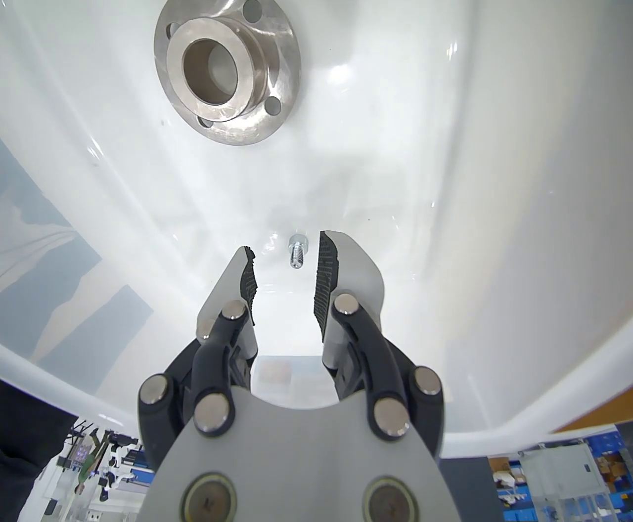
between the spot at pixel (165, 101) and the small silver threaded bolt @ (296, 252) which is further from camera small silver threaded bolt @ (296, 252)
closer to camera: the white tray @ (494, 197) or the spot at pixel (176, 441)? spot at pixel (176, 441)
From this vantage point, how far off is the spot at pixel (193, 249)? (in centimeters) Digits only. 16.6
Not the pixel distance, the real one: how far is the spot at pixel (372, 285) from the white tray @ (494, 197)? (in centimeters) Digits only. 9.1
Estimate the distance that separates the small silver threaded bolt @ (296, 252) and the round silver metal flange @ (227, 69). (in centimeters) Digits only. 9.6
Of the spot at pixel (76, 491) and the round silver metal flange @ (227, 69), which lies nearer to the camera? round silver metal flange @ (227, 69)
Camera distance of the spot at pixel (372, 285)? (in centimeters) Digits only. 9.4
